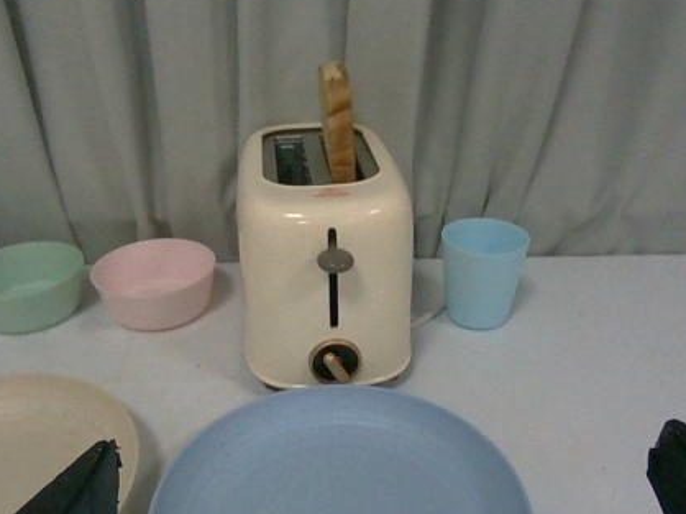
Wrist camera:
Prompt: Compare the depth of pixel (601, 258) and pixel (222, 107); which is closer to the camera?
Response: Pixel (222, 107)

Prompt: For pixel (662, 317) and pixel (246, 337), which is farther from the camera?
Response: Pixel (662, 317)

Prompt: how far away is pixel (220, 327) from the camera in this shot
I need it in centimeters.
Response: Around 59.3 centimetres

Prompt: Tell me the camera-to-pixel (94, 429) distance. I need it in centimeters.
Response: Around 45.1 centimetres

